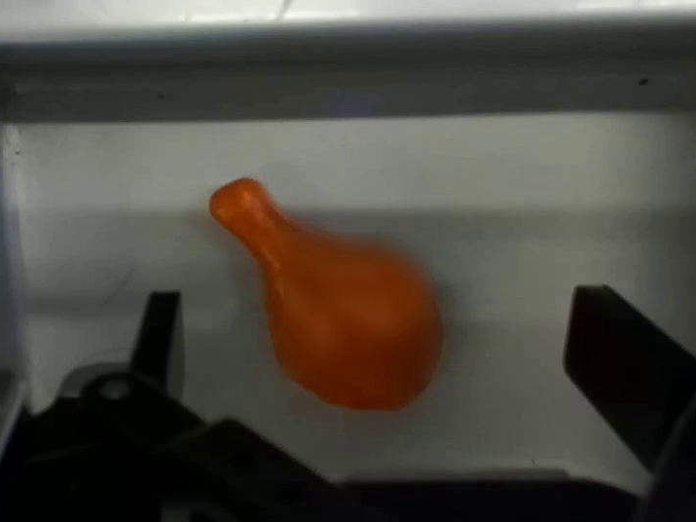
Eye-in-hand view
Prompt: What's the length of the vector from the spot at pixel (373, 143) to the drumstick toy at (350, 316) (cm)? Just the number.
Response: 5.2

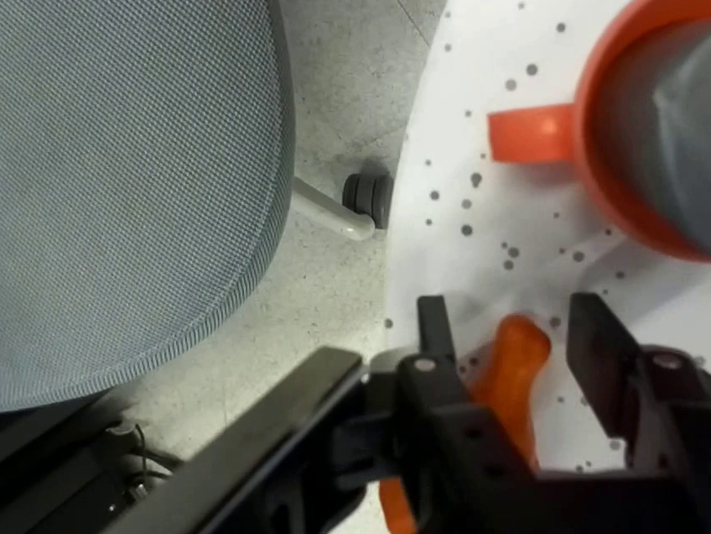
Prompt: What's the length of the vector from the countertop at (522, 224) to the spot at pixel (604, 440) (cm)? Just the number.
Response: 6.6

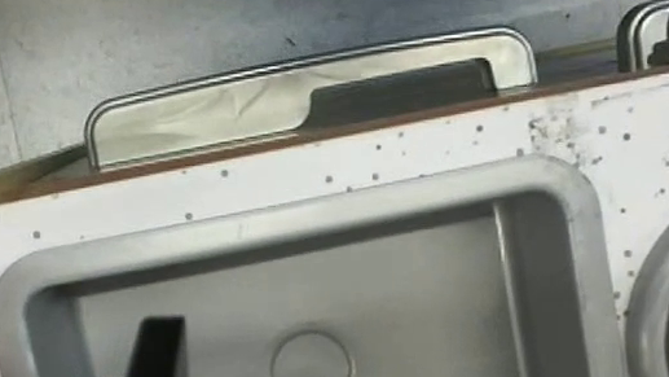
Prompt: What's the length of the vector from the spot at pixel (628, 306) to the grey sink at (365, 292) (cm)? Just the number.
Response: 12.2

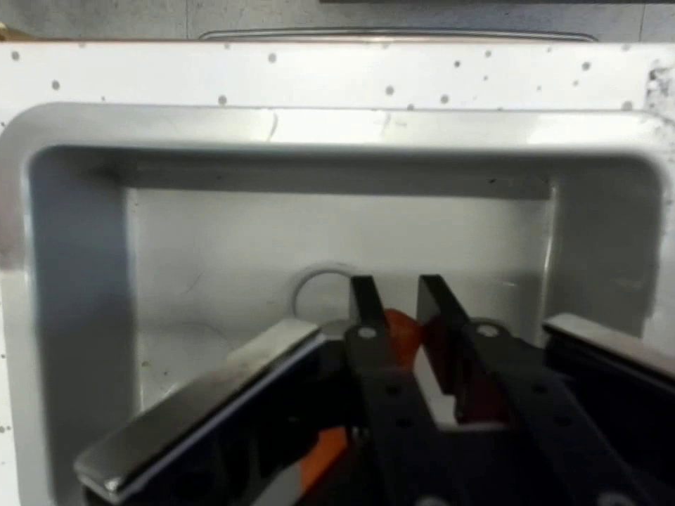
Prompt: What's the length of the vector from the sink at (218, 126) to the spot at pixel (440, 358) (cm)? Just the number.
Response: 10.5

